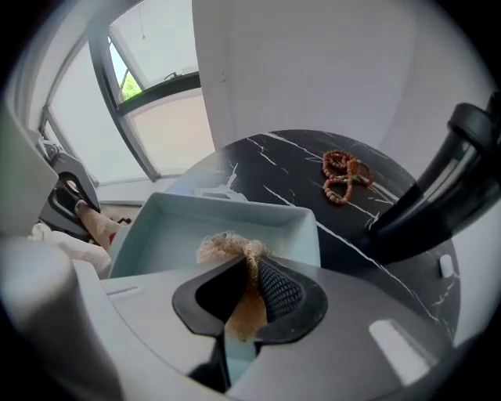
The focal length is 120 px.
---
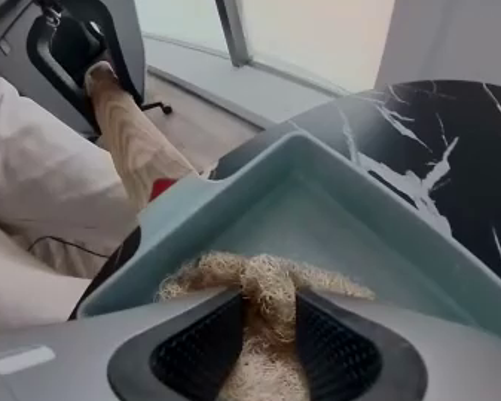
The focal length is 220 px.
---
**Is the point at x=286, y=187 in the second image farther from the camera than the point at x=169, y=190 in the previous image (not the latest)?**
no

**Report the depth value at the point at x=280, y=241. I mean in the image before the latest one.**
0.13 metres

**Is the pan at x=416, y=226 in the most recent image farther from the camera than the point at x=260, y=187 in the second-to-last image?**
no

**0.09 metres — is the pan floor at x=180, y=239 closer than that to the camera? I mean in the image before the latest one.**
no

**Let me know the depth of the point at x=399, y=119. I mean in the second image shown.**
0.15 metres

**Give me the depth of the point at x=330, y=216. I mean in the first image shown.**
0.14 metres

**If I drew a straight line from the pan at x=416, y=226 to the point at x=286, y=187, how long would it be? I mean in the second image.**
0.08 metres

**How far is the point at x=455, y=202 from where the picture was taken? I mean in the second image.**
0.12 metres

